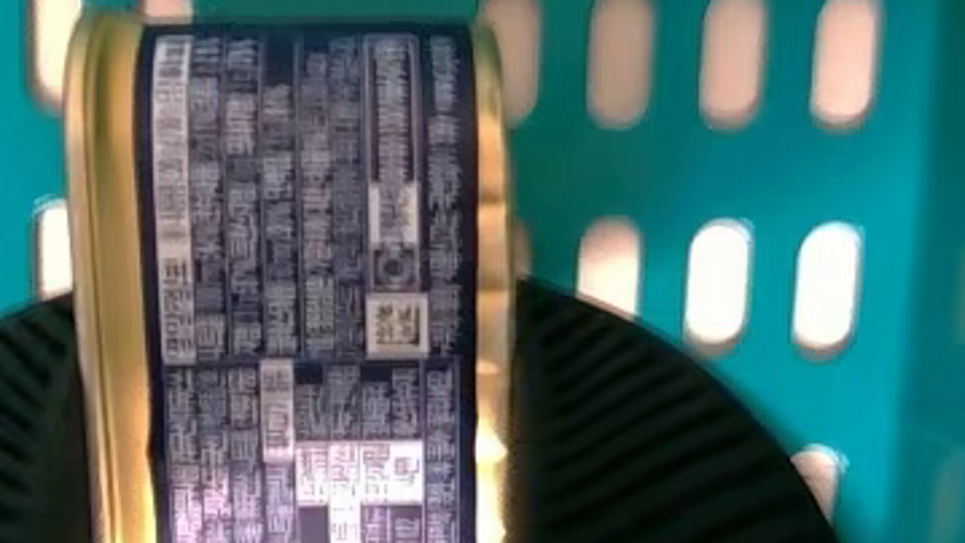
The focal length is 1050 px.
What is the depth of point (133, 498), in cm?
12.4
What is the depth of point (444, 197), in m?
0.12
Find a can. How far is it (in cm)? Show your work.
Pixel: (291, 186)
Edge pixels: (83, 386), (509, 358)
Size in the image = √((509 − 83)² + (386 − 358)²) = 427 px
Real size ≈ 4.9 cm
Distance from the camera = focal length × real size / size in the image = 1050 × 4.9 / 427 = 12.0 cm
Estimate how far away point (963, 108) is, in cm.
16.2
